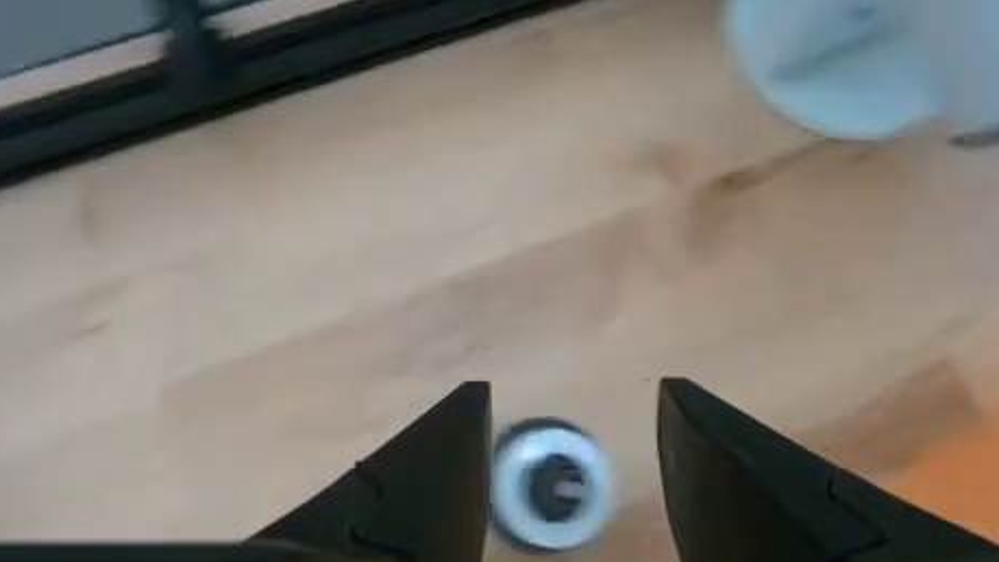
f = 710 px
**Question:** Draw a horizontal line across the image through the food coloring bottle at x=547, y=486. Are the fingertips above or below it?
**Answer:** above

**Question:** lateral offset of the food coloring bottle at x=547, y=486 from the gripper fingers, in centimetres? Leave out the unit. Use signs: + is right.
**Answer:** -0.3

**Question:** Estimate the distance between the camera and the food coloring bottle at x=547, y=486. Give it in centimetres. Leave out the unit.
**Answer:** 16.3

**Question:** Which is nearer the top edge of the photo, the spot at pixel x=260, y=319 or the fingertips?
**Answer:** the spot at pixel x=260, y=319

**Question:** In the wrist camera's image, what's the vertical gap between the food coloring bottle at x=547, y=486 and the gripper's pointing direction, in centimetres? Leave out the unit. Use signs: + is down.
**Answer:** +4.2

